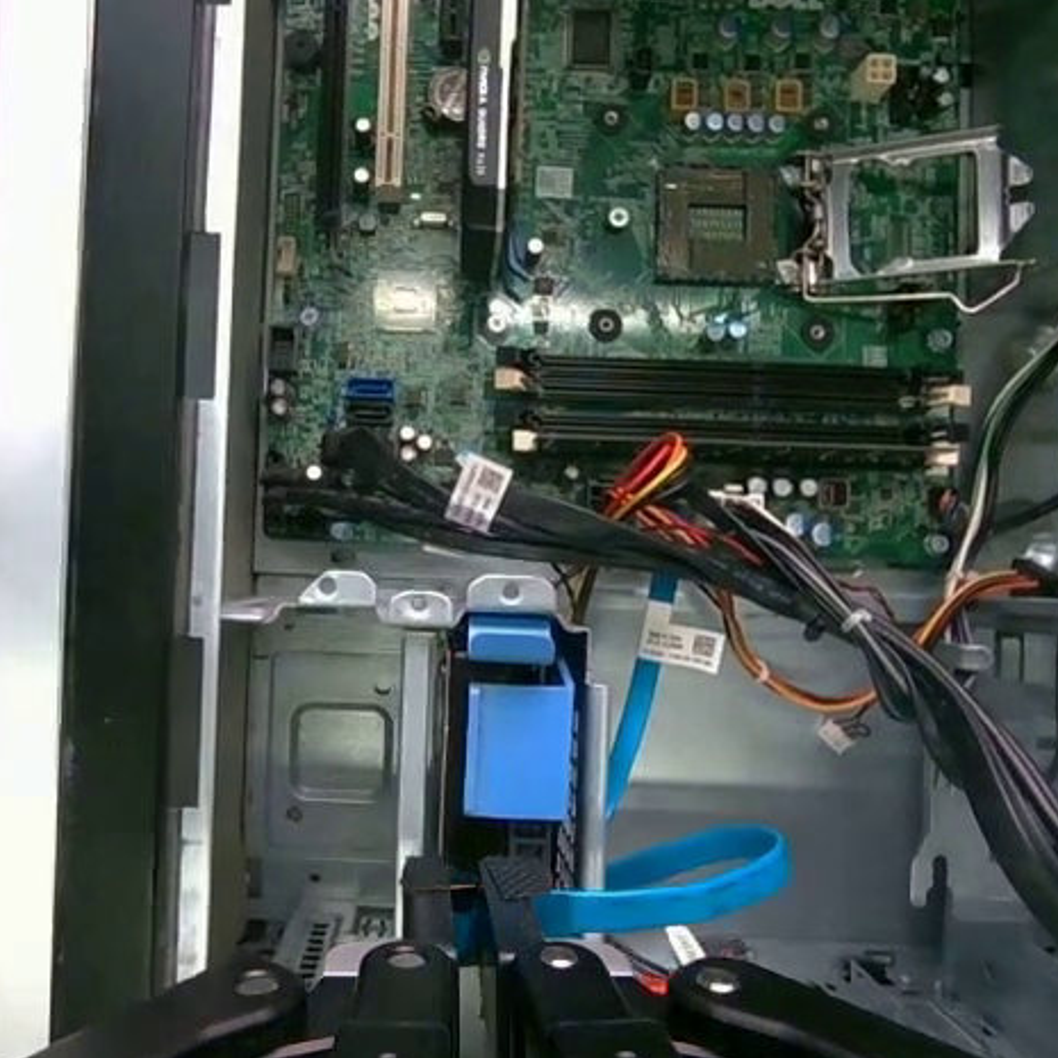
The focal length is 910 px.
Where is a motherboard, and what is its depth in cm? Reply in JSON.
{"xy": [542, 212], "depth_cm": 32.2}
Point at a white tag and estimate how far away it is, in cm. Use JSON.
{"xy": [483, 483], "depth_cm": 24.3}
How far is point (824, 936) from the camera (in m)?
0.33
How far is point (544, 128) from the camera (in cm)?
32.3
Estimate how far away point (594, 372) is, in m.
0.31
